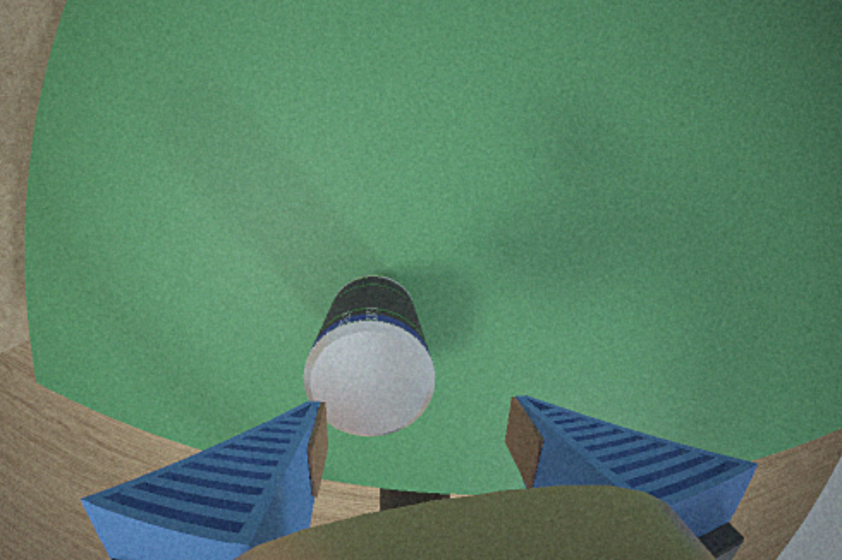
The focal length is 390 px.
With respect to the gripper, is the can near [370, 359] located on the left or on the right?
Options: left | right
left
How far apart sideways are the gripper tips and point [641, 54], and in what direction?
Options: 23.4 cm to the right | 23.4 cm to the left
23.4 cm to the right
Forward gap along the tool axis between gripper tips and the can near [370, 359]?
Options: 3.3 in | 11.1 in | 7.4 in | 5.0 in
3.3 in
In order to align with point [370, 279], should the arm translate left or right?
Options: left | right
left
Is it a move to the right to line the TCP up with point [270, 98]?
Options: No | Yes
No
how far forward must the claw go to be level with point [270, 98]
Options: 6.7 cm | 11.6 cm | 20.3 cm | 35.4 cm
20.3 cm
